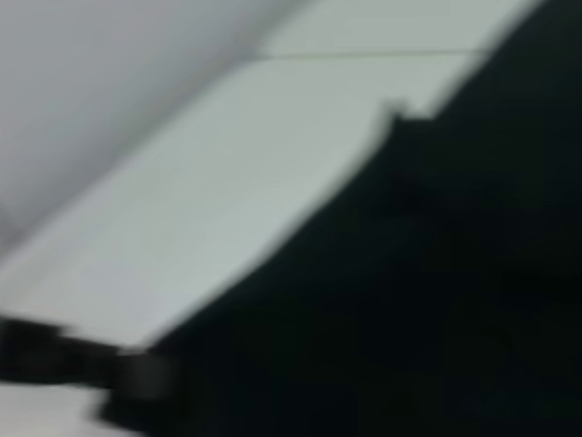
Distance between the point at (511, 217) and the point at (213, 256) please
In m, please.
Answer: That's roughly 0.199 m.
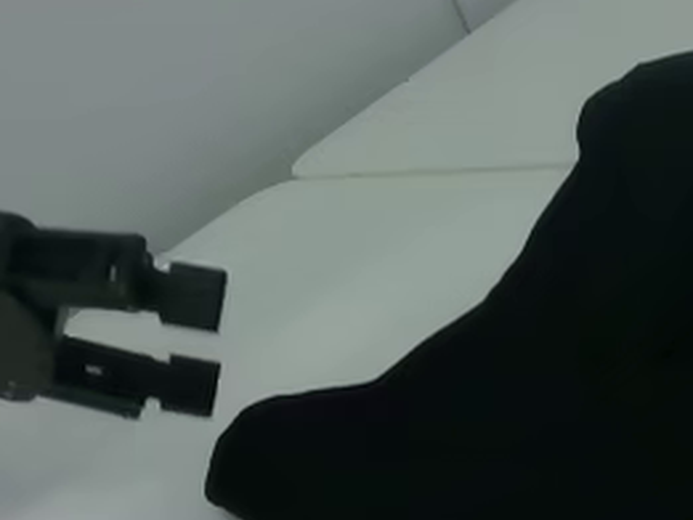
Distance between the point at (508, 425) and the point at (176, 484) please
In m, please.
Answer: That's roughly 0.147 m.
